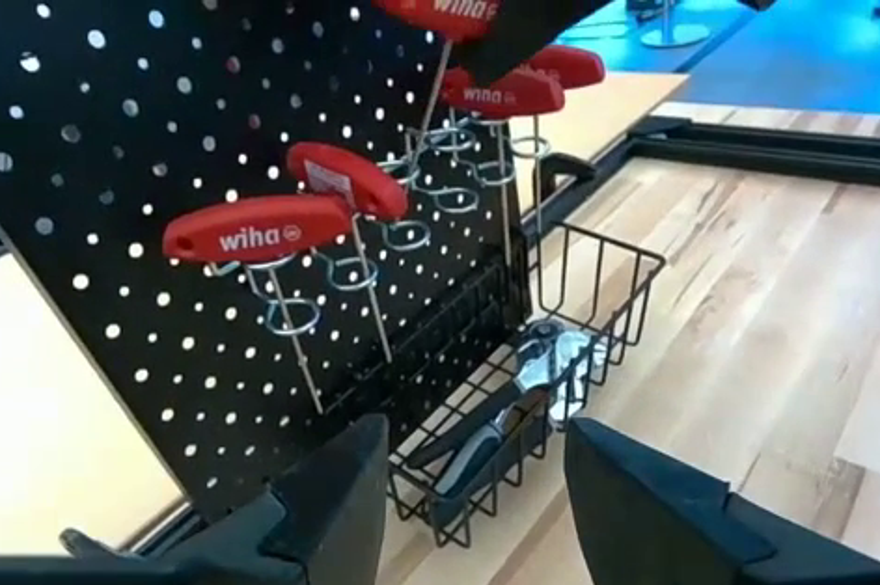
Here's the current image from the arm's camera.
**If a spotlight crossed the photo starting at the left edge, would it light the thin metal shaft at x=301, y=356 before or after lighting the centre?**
before

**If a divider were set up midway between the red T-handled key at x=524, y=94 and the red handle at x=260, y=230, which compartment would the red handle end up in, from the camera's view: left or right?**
left

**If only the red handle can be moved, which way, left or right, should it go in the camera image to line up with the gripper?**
right

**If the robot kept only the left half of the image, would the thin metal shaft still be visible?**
yes

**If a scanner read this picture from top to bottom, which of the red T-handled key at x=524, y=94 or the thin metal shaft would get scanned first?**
the red T-handled key

